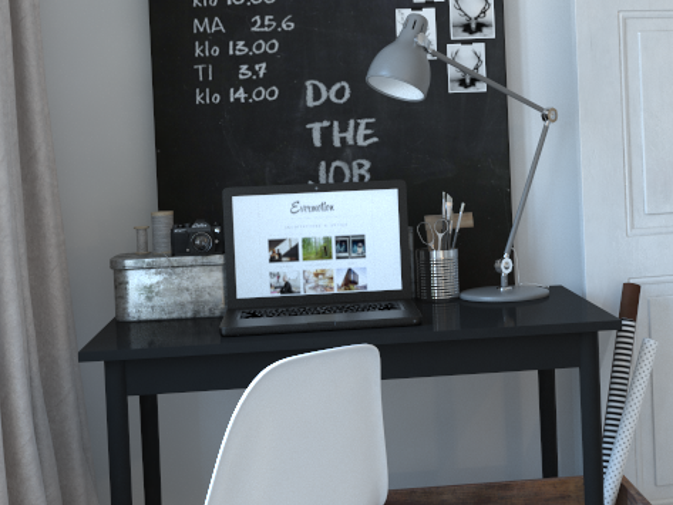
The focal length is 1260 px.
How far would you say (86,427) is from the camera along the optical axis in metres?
3.36

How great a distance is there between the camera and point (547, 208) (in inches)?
137

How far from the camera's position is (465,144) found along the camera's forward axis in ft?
11.2

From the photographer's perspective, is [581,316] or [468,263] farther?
[468,263]

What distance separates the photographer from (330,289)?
3104mm

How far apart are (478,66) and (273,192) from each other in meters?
0.72

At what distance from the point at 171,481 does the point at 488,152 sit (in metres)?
1.24

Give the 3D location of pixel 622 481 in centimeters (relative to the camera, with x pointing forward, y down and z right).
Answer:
(319, 58, 72)

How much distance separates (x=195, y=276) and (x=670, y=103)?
4.40 ft

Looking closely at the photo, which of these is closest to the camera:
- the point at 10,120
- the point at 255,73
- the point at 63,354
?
the point at 10,120

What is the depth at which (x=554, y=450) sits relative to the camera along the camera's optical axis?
3.33m

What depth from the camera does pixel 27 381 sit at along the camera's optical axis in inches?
116

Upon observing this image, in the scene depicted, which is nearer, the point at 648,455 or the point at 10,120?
the point at 10,120

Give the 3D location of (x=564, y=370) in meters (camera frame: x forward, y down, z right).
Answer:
(3.53, 0.33, 0.64)

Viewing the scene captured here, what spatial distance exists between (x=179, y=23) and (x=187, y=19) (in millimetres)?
22

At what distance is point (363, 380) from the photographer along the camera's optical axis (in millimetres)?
2291

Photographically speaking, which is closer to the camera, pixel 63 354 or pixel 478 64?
pixel 63 354

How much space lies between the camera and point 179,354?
2710mm

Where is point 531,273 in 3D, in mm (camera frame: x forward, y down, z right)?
(3503, 60, 544)

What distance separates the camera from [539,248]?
350 cm

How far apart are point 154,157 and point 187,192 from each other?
14 cm

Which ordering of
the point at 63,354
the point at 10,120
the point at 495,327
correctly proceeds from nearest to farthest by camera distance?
1. the point at 495,327
2. the point at 10,120
3. the point at 63,354

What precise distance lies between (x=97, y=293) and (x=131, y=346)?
2.52 ft
